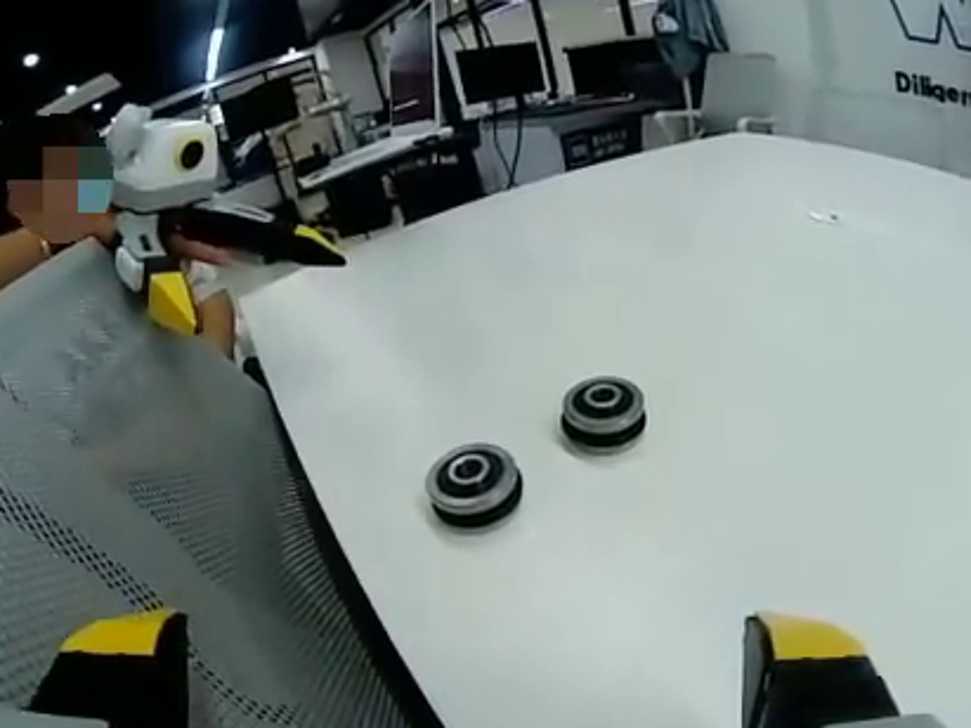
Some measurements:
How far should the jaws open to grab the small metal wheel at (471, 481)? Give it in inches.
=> 1.7 in
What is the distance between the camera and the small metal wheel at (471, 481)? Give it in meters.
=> 0.217 m
